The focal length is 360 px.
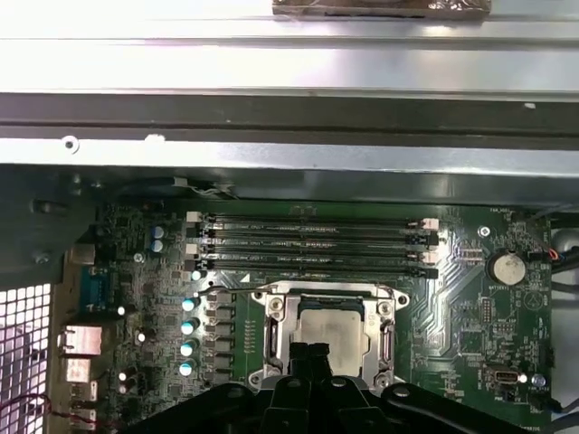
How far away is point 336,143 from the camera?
90 mm

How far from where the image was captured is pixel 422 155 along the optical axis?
0.089 metres

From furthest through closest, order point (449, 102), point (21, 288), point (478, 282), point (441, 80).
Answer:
point (441, 80) → point (478, 282) → point (21, 288) → point (449, 102)

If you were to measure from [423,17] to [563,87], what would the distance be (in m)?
0.114

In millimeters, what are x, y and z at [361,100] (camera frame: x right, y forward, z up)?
(19, 90, 30)

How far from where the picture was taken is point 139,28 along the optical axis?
0.273m

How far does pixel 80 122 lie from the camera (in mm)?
93

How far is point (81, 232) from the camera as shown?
0.194 metres

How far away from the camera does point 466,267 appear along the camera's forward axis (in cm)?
23.2

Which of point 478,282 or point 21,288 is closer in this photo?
point 21,288

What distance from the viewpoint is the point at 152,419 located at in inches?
3.70

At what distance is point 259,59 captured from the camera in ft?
0.889

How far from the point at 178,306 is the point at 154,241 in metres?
0.046

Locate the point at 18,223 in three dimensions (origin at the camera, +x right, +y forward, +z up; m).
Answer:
(-0.113, 0.149, -0.001)

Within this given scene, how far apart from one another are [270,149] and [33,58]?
0.285 m

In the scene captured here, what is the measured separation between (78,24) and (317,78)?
189 millimetres

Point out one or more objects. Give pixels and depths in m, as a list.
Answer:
- chip (333, 331): 0.226 m
- cover (327, 295): 0.232 m
- case (290, 81): 0.270 m
- coin battery (507, 267): 0.225 m

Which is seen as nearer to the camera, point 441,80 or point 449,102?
point 449,102
